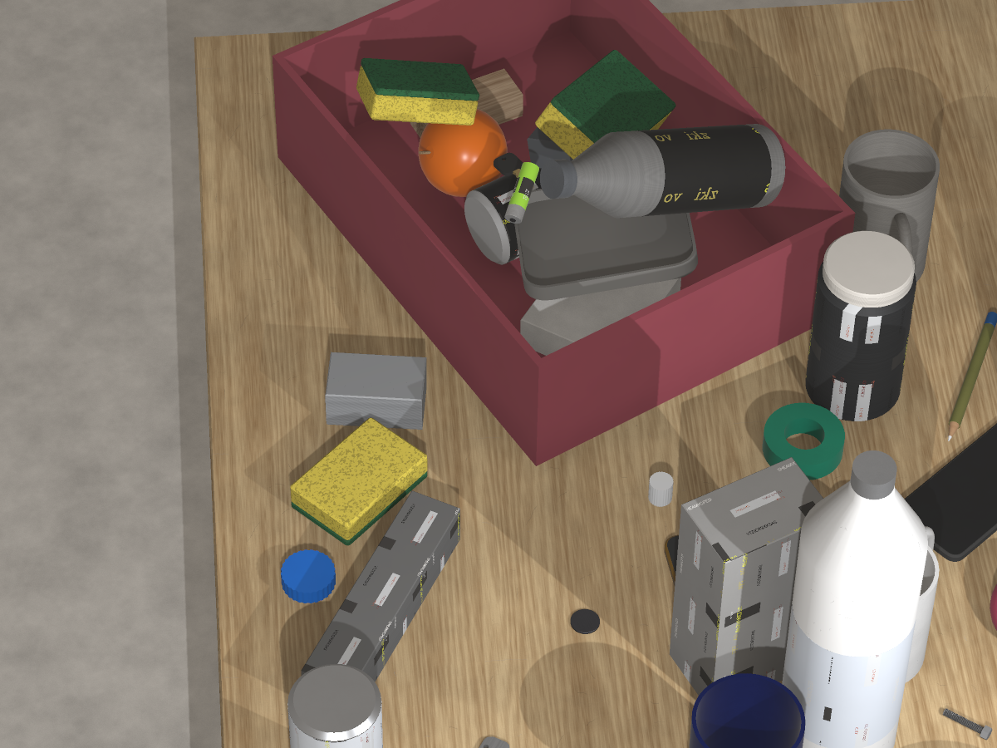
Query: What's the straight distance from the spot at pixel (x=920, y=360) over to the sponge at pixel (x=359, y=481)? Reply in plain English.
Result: Taking depth into account, the spot at pixel (x=920, y=360) and the sponge at pixel (x=359, y=481) are 0.47 m apart.
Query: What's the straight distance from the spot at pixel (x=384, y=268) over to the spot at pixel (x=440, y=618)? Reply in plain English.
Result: Taking depth into account, the spot at pixel (x=384, y=268) and the spot at pixel (x=440, y=618) are 0.34 m apart.
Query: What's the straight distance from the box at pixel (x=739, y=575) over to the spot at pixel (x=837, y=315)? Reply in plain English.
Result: Taking depth into account, the box at pixel (x=739, y=575) and the spot at pixel (x=837, y=315) are 0.30 m apart.
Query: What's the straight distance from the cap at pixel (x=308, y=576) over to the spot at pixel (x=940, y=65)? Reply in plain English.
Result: Taking depth into account, the cap at pixel (x=308, y=576) and the spot at pixel (x=940, y=65) are 0.78 m apart.
